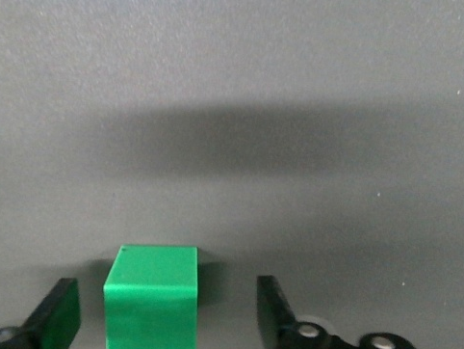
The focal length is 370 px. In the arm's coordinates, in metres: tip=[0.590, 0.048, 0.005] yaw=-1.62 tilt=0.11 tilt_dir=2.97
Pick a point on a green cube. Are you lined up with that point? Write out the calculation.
Green cube: at (151, 306)
Where the gripper would land: (169, 307)
Error right in the picture ≈ -0.005 m
Error up in the picture ≈ 0.015 m
Picture right, in the arm's axes = (cos(yaw), sin(yaw)) = (cos(-1.62), sin(-1.62)) = (-0.049, -0.999)
Picture up, in the arm's axes = (-sin(yaw), cos(yaw)) = (0.999, -0.049)
Move = error right · picture right + error up · picture up = -0.005 · (-0.049, -0.999) + 0.015 · (0.999, -0.049) = (0.015, 0.004) m
Goal = tip + move = (0.590, 0.048) + (0.015, 0.004) = (0.605, 0.052) m
Length of the move = √(0.015² + 0.004²) = 0.016 m
Lined up (within 0.02 m)? 0.016 < 0.02, so yes
